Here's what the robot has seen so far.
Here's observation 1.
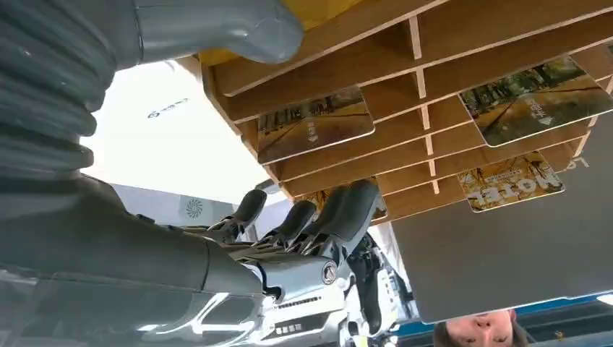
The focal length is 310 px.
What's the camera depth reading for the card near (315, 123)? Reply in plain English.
It's 0.15m away.
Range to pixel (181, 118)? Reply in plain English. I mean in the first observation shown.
Approximately 0.25m.
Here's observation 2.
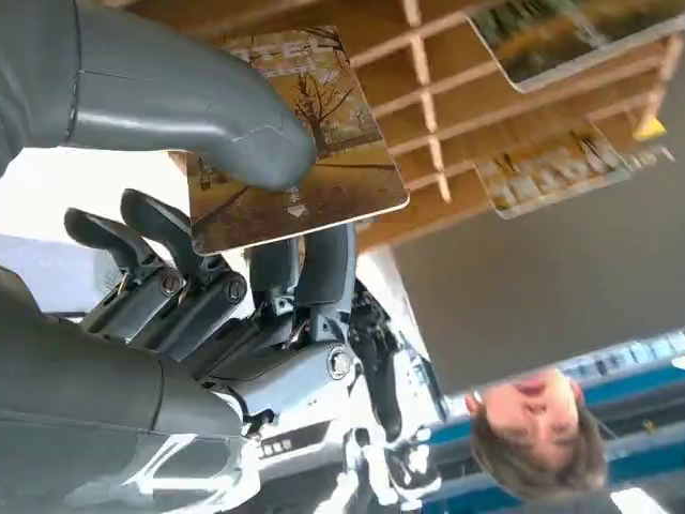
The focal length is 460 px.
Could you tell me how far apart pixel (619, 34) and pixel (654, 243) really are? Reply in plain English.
~0.23m
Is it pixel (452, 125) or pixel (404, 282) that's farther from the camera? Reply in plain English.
The farther one is pixel (404, 282).
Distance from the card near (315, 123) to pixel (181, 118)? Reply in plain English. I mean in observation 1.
Estimated: 0.14m.
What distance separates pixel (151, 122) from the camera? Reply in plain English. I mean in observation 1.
0.24m, roughly.
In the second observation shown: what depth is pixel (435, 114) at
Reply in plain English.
I'd say 0.20m.
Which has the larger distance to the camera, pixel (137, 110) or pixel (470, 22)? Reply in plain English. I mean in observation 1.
Pixel (137, 110), I'd say.
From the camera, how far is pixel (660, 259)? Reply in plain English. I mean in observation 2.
That's 0.32m.
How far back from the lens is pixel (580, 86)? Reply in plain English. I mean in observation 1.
Maybe 0.14m.
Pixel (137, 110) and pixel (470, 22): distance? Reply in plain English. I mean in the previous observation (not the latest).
About 0.21m apart.
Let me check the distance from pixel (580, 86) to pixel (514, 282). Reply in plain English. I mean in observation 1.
About 0.22m, straight-line.
